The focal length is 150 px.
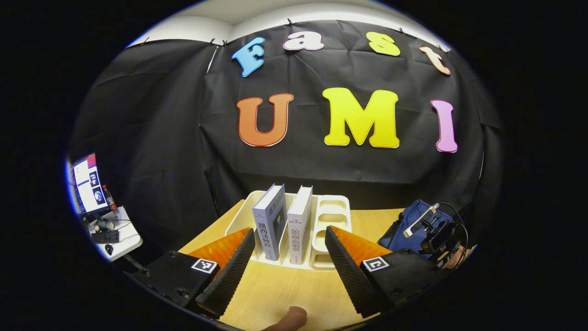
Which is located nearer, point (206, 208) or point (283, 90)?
point (283, 90)

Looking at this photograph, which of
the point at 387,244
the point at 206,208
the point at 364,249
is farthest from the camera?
the point at 206,208

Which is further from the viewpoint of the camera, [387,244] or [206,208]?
[206,208]

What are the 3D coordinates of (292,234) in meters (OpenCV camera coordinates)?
(0.000, 0.173, 0.301)

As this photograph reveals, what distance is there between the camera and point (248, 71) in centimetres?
61.3

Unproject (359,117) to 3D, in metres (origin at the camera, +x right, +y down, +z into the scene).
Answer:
(0.277, -0.238, 0.528)

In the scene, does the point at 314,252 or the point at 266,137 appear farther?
the point at 266,137

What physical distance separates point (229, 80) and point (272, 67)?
0.896 feet

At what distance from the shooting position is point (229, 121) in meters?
0.672

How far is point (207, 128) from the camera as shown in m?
0.700

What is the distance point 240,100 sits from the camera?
2.102 ft

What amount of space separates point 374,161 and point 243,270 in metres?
0.626

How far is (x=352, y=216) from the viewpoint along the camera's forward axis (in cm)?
58.3

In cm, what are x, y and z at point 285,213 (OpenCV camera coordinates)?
(-2.3, 16.8, 45.2)

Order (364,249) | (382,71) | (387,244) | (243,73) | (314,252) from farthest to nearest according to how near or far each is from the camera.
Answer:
(243,73)
(382,71)
(387,244)
(314,252)
(364,249)

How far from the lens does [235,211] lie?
2.110 ft

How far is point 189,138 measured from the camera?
665 mm

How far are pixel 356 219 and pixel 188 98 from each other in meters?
1.161

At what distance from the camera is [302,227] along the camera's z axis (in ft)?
0.954

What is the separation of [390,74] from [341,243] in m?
0.784

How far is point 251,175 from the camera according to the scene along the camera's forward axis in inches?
28.02

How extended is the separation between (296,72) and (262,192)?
0.628 m

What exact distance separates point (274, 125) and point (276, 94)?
0.177 m
